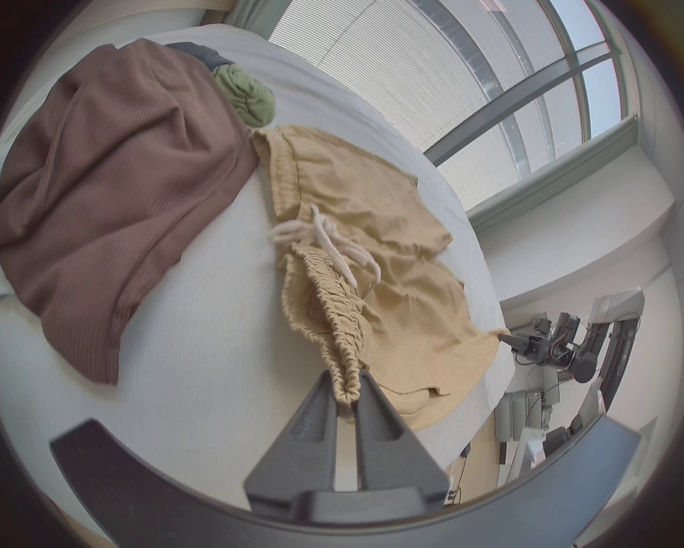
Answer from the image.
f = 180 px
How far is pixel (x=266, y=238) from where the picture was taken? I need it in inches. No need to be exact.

I'd estimate 6 in.

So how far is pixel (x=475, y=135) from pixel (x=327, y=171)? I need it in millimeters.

Roughly 1510 mm in a straight line.

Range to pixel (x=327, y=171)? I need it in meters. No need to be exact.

0.20 m.

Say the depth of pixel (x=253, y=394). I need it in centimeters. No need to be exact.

11 cm or so.

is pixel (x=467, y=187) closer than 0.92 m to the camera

nope

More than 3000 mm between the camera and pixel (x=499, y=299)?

nope

